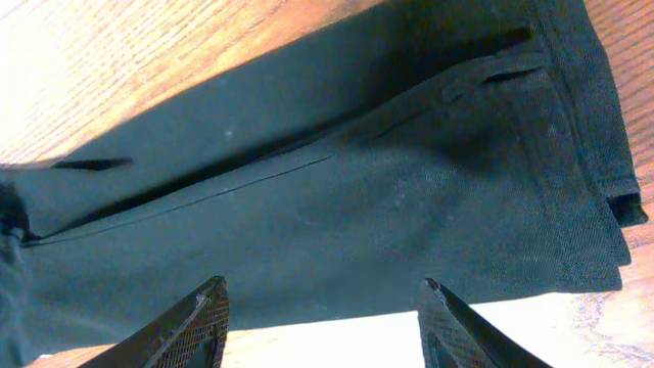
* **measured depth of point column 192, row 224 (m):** 0.237
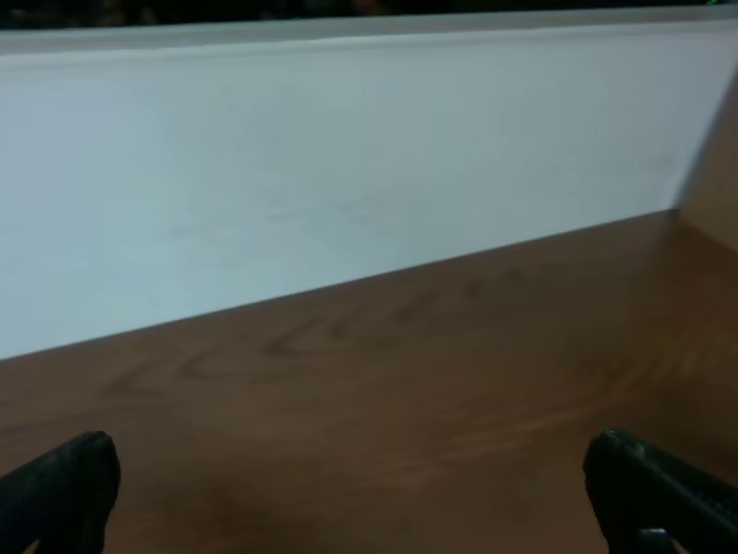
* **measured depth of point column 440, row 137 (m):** 0.720
